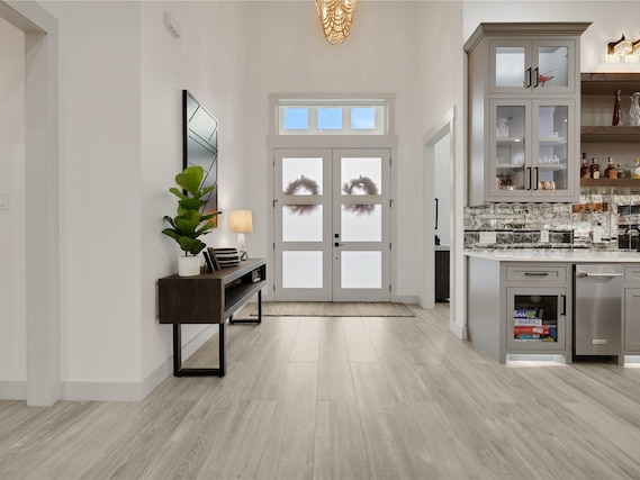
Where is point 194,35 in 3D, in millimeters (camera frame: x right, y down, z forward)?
(-1147, -1865, 3748)

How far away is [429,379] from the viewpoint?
9.81 ft

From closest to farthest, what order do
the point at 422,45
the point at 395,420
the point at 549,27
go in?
the point at 395,420 → the point at 549,27 → the point at 422,45

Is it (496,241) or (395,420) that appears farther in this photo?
(496,241)

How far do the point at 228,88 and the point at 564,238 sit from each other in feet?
13.7

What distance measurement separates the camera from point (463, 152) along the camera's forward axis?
415 centimetres

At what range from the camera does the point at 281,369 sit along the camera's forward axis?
3236mm

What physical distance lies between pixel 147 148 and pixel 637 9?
192 inches

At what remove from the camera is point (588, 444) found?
2.06m

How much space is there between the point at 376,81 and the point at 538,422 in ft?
17.4

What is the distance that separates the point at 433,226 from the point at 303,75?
3041 millimetres

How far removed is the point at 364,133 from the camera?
6.48m

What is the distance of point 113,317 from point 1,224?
3.00ft

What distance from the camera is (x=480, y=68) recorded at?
3.80 meters

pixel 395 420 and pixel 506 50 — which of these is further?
pixel 506 50

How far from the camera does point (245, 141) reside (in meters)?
6.19

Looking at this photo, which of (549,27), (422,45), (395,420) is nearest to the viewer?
(395,420)

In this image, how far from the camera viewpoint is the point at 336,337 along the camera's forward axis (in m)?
4.21

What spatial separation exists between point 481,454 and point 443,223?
18.6ft

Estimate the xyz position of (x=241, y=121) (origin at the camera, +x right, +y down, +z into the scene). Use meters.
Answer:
(-1.12, -1.68, 5.86)

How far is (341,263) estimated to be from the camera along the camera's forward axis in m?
6.37

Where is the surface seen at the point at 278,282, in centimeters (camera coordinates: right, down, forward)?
(-65, 66, 639)

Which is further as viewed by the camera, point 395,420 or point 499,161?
point 499,161
